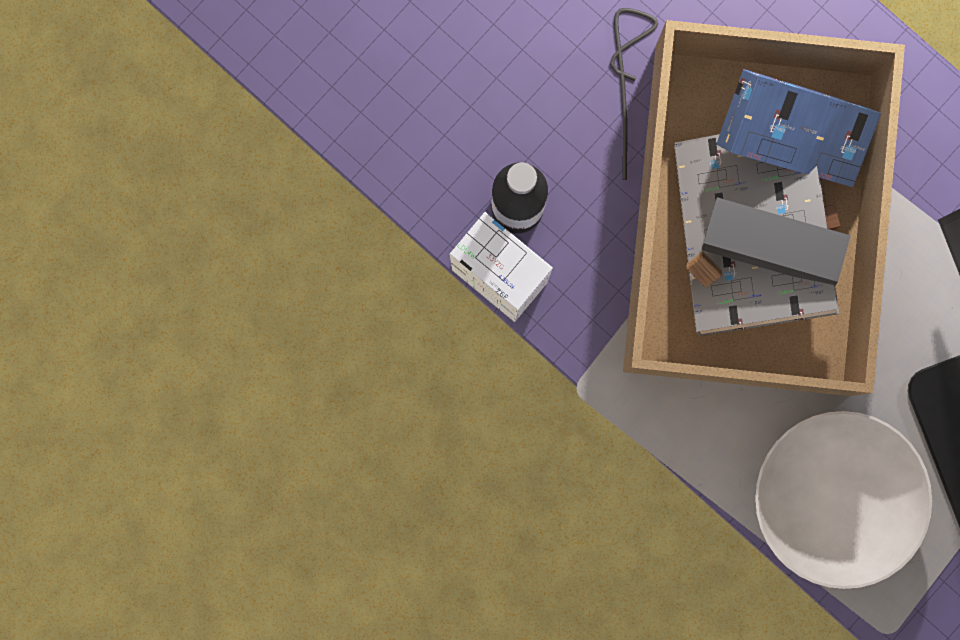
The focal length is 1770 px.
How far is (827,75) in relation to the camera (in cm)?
203.9

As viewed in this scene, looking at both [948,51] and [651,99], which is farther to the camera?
[948,51]

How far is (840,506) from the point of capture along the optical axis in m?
2.003

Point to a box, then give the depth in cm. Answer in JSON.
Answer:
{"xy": [797, 128], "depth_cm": 193.3}

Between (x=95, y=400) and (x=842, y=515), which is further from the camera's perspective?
(x=95, y=400)

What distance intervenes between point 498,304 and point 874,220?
422 mm

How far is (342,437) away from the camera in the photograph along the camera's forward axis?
282.0 centimetres

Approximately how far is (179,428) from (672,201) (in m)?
1.101

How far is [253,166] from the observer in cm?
285.2

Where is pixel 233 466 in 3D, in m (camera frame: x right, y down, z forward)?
(-0.392, 0.233, 2.818)

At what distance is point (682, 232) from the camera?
2.027 metres

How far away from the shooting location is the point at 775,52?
198.0 centimetres

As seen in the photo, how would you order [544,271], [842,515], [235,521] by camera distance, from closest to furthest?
1. [544,271]
2. [842,515]
3. [235,521]

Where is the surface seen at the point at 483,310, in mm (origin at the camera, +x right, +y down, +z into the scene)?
(6, -15, 2834)

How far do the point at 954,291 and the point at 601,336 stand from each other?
40.7 cm

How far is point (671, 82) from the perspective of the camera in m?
2.039

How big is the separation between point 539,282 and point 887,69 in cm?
46.6

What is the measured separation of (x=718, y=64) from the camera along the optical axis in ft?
6.694
